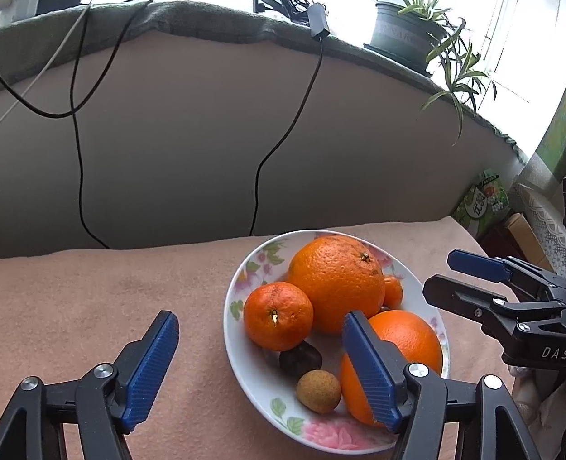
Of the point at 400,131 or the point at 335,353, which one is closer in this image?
the point at 335,353

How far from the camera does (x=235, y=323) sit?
0.158 metres

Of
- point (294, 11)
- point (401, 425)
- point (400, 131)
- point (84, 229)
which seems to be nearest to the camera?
point (401, 425)

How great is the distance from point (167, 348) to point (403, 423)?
0.286 feet

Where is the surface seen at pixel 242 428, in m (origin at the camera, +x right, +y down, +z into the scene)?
(-0.022, 0.119, 0.135)

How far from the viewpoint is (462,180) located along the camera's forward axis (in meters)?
0.654

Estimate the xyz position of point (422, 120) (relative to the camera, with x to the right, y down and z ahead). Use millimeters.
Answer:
(259, -202, 438)

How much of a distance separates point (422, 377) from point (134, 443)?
0.496ft

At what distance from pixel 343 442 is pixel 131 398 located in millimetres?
119

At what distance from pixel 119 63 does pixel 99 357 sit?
0.264 meters

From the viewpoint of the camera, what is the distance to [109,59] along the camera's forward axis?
18.7cm

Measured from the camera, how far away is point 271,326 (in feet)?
0.467

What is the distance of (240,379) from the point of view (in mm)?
131

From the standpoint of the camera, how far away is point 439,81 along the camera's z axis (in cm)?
42.2

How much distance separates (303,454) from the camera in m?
0.130

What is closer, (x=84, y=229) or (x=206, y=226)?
(x=84, y=229)

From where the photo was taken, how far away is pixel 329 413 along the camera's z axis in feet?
0.465

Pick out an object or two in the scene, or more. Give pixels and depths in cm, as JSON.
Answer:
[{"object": "potted plant", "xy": [410, 31], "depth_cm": 35.7}, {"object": "small kumquat", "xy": [393, 291], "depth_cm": 21.1}, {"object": "mandarin", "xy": [277, 316], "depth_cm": 14.4}, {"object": "brown longan", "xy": [318, 390], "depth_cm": 13.6}, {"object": "pink cloth", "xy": [62, 302], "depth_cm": 14.9}, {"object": "dark chestnut", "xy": [300, 358], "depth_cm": 15.7}]
